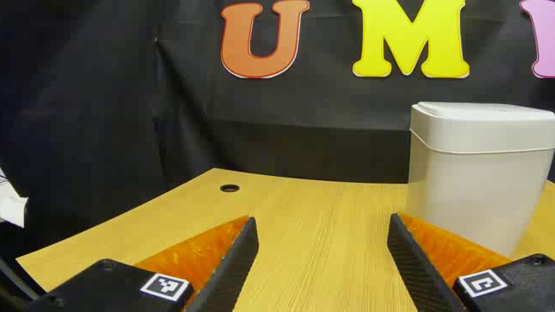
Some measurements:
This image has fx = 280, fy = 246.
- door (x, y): door not found
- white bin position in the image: (x=478, y=173)
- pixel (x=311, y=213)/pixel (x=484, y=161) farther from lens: pixel (x=311, y=213)
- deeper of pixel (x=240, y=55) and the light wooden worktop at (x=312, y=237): pixel (x=240, y=55)
